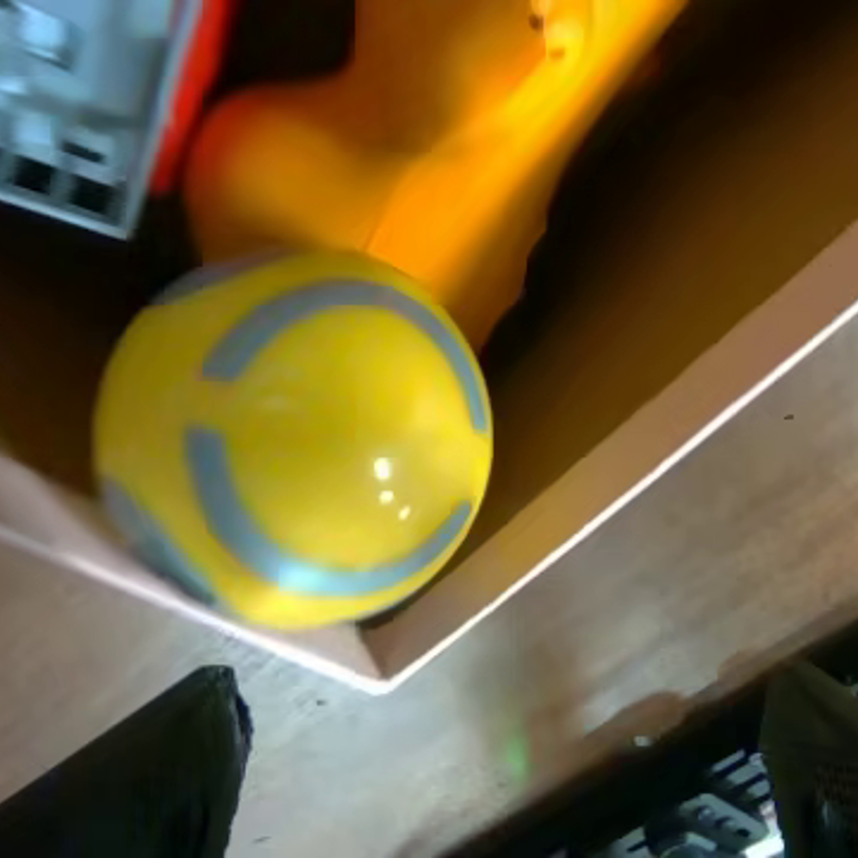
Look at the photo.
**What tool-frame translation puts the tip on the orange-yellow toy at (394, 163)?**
Move the gripper 0.018 m to the left, 0.056 m up and 0.061 m forward.

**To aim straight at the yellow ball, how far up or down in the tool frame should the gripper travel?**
About 0.031 m up.

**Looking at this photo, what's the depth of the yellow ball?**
0.098 m.

